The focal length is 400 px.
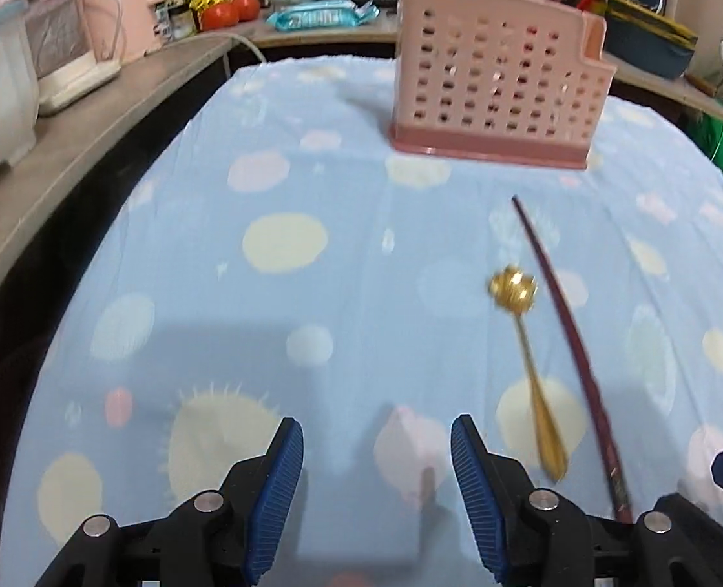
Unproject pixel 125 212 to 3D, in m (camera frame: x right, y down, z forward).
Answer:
(-0.191, -0.068, 0.278)

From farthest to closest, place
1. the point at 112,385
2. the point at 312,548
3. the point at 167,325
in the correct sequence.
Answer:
1. the point at 167,325
2. the point at 112,385
3. the point at 312,548

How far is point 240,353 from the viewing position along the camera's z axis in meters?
0.192

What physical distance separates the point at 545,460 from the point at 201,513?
0.146 metres

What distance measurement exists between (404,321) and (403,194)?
0.358ft

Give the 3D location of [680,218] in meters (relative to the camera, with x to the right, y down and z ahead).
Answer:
(0.288, -0.075, 0.272)

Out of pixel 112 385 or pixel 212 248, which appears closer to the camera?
pixel 112 385

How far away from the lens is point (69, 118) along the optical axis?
1.185 feet

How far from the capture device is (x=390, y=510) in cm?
14.4

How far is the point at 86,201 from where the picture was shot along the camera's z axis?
49.5 cm

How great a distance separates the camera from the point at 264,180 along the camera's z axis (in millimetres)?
287

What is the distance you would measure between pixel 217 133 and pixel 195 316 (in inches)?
8.80

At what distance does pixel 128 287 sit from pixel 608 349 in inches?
11.47

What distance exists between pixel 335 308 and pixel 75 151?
0.974ft

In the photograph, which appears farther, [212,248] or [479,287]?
[212,248]

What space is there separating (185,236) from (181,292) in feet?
0.169

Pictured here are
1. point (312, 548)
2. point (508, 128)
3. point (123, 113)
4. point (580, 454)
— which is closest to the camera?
point (312, 548)

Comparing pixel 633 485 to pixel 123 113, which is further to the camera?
pixel 123 113

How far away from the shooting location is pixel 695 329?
19.6cm

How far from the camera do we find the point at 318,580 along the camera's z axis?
12.5cm

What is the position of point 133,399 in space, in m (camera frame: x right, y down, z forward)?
(-0.117, 0.052, 0.174)

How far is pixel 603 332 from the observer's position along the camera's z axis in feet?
0.647

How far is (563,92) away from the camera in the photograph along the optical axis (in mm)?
263
